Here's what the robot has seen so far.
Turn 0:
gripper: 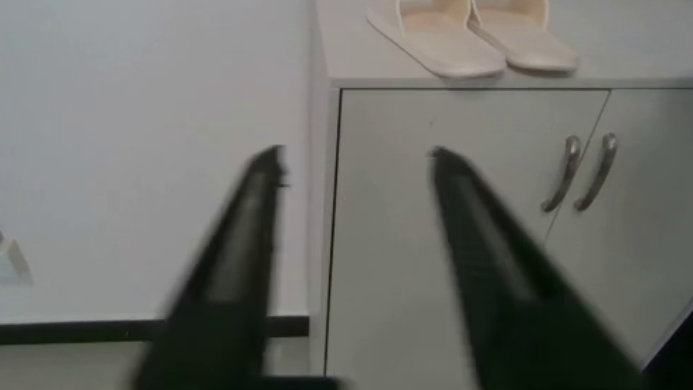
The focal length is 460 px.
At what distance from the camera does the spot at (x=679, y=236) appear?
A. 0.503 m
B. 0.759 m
A. 0.503 m
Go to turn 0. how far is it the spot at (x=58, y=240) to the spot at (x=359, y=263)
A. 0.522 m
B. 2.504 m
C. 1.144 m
A. 0.522 m
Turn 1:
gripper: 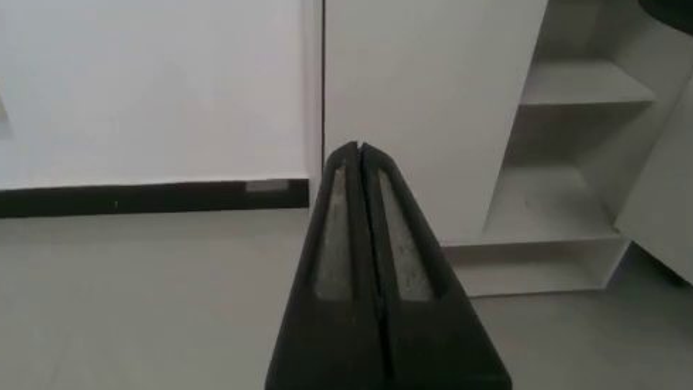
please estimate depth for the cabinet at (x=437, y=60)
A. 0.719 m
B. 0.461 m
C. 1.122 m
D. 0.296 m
B. 0.461 m
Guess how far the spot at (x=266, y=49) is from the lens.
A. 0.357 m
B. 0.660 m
B. 0.660 m
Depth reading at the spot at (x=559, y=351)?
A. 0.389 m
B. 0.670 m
B. 0.670 m
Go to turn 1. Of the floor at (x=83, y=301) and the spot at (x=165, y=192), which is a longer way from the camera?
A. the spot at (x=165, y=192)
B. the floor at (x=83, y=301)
A. the spot at (x=165, y=192)
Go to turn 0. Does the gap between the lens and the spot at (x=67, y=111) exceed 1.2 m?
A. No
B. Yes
A. No
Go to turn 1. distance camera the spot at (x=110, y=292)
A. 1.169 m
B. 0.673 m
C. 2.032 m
B. 0.673 m
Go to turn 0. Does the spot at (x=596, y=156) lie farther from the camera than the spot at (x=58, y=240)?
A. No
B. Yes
A. No
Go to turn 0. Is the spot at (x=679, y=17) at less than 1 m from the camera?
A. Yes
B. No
A. Yes
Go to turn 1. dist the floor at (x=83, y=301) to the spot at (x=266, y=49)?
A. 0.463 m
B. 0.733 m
A. 0.463 m
